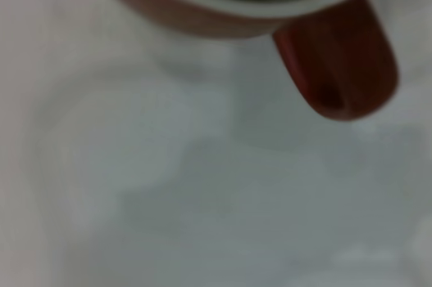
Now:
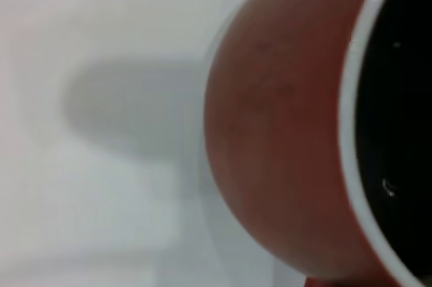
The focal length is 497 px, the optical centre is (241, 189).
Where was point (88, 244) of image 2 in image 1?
out of view
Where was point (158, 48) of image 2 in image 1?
out of view
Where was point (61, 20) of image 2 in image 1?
out of view
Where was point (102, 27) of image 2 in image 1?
out of view
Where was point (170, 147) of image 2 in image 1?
out of view
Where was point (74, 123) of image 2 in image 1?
out of view
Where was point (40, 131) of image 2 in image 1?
out of view
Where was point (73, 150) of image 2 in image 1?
out of view
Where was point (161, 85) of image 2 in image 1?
out of view
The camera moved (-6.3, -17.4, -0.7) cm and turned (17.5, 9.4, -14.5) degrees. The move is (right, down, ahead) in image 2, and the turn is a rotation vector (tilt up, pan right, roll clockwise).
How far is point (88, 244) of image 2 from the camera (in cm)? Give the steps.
In image 1: out of view, so can't triangulate
Depth by eye ~ 15.5 cm
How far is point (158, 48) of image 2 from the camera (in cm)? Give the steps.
In image 1: out of view, so can't triangulate
Depth by eye ~ 15.2 cm
